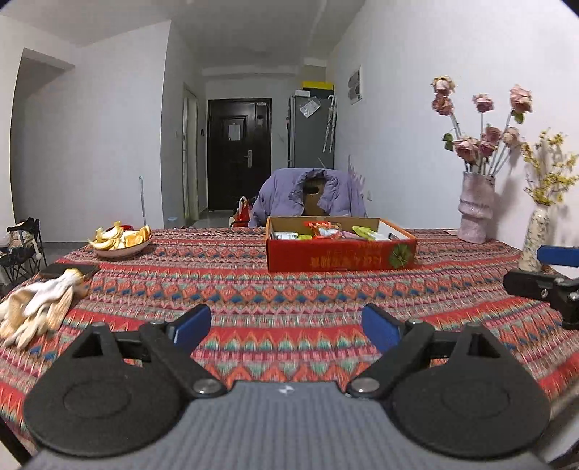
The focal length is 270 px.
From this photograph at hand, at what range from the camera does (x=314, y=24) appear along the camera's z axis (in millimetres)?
2333

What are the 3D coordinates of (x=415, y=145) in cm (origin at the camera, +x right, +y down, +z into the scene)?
(73.3, -54.5, 136.0)

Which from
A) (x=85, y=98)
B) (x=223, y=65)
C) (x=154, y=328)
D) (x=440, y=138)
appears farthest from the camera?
(x=223, y=65)

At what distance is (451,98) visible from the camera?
951mm

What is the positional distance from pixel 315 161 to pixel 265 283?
2.912 metres

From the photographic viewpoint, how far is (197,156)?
4164mm

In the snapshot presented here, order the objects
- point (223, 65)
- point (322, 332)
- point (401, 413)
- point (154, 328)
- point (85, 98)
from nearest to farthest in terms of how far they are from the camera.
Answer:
point (401, 413) < point (154, 328) < point (322, 332) < point (85, 98) < point (223, 65)

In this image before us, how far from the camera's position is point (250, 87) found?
431.5cm

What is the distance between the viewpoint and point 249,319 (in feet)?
1.245

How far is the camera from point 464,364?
0.058m

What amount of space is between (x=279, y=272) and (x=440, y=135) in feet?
3.628

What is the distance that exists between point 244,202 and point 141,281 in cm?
152.8

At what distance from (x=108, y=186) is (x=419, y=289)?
3205 millimetres

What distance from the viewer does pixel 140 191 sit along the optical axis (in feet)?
8.688

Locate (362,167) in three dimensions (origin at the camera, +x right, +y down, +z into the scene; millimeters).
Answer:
(658, -643, 2263)

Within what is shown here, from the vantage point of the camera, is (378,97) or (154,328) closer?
(154,328)

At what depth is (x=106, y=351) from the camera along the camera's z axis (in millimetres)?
69

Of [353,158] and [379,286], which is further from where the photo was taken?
[353,158]

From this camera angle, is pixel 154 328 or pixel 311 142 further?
pixel 311 142

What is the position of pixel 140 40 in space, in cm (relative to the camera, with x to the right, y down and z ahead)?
(-167.4, -228.5, 209.7)

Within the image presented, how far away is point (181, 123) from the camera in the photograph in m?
3.184

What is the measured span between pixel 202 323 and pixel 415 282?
1.547ft

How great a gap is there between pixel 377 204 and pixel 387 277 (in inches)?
60.85
